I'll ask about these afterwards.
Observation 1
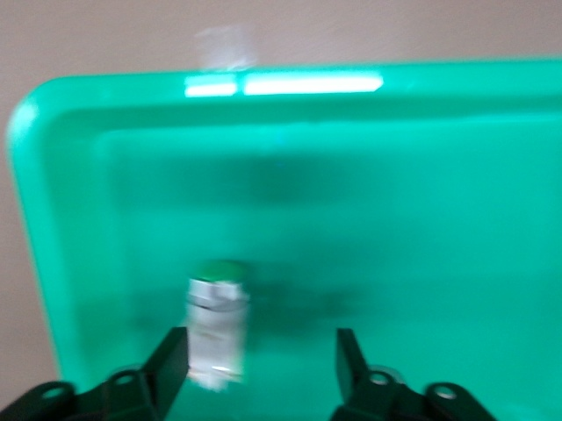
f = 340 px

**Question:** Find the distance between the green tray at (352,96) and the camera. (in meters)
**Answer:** 0.150 m

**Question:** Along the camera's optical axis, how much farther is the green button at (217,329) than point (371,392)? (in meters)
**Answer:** 0.087 m

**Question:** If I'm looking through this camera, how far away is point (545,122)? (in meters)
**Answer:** 0.177 m

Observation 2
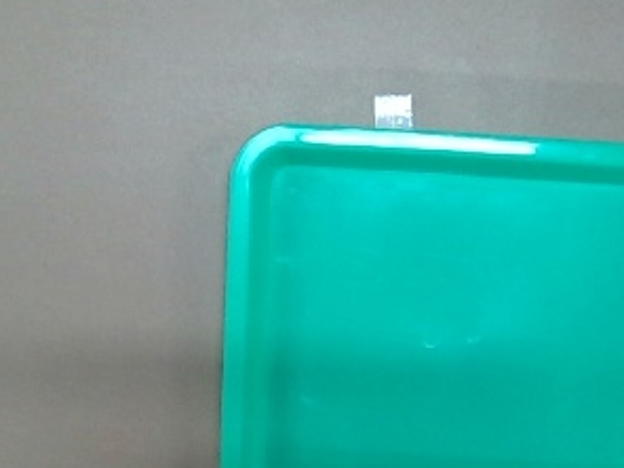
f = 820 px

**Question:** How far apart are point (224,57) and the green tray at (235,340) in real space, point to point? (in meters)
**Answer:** 0.182 m

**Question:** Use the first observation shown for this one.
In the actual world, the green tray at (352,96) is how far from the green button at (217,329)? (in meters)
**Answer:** 0.141 m

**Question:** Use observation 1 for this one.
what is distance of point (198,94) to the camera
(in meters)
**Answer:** 0.147 m

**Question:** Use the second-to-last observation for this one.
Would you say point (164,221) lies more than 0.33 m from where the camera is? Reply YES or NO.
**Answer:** NO

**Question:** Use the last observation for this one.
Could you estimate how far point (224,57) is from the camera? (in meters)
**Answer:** 0.547 m

